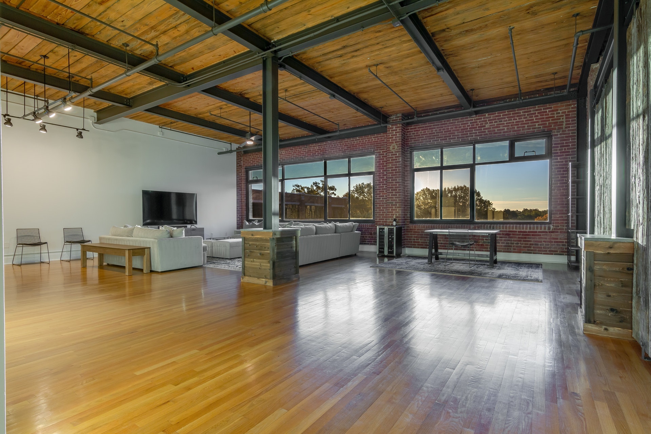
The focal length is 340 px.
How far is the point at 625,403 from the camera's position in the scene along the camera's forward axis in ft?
6.50

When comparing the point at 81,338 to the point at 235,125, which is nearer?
the point at 81,338

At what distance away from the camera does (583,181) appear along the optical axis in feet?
22.2

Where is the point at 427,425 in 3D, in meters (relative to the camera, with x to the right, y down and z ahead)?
(0.54, 1.10, 1.79)

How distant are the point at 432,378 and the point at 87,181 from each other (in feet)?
31.7

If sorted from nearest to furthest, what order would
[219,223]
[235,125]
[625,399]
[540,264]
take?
[625,399] < [540,264] < [235,125] < [219,223]

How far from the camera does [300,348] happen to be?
9.13 feet

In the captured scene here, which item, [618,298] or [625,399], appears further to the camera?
[618,298]

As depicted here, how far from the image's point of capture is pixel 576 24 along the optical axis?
4.78 m

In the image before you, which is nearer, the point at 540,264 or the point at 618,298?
the point at 618,298

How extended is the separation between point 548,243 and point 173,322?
25.3 feet

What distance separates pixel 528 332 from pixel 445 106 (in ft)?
22.2

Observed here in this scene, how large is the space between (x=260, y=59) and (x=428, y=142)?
5180mm

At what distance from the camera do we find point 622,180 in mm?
3197

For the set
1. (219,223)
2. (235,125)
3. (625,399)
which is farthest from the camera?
(219,223)

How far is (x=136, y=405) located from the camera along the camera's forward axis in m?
1.97

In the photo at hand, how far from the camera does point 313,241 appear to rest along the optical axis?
739 centimetres

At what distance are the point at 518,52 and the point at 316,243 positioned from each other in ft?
16.9

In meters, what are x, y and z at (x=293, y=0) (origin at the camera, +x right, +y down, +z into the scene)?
(-0.41, -2.74, 4.28)

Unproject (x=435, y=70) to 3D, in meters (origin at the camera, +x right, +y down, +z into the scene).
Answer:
(2.04, -2.72, 6.27)

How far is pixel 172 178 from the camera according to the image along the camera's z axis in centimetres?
1070

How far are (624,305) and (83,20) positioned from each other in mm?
7293

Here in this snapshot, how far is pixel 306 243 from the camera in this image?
7.20m
